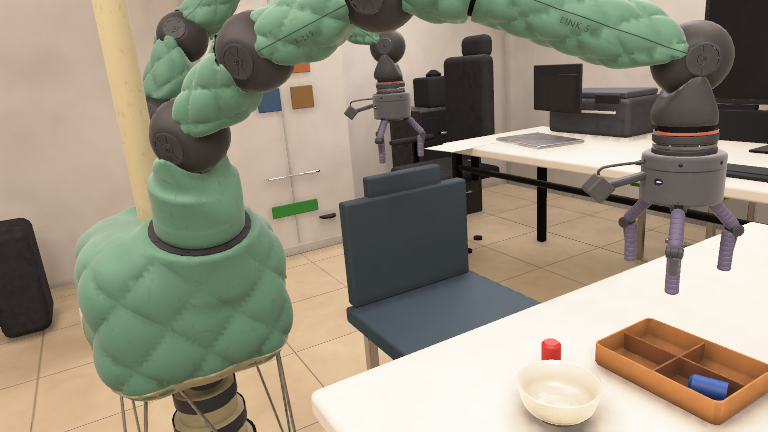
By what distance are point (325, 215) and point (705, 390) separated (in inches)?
119.59

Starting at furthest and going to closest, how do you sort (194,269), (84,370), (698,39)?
1. (84,370)
2. (194,269)
3. (698,39)

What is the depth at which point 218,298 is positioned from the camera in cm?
86.7

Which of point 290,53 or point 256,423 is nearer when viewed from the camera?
point 290,53

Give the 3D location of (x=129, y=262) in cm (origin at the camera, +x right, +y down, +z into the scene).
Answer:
(-39.6, 7.2, 81.6)

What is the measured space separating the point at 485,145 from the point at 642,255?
1149 millimetres

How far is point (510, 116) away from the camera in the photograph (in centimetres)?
481.2

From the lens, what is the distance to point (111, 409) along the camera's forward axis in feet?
6.62

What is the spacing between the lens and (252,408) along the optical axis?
1954mm

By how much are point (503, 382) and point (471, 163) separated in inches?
95.79

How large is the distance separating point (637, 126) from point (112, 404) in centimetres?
267.0

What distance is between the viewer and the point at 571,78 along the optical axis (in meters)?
2.57

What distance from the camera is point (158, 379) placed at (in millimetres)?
861

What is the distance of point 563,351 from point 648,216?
335.2cm

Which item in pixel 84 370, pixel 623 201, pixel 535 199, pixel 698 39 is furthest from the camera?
pixel 535 199

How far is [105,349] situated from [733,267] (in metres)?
1.18

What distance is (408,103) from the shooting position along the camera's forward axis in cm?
114.3

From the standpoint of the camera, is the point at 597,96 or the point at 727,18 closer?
the point at 727,18

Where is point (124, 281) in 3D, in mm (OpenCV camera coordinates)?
(-399, 101, 807)

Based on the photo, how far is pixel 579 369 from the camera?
0.70 meters

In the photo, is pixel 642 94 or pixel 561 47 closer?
pixel 561 47

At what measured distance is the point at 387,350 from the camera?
1.41 m

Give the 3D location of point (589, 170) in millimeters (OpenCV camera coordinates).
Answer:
(823, -182, 2101)
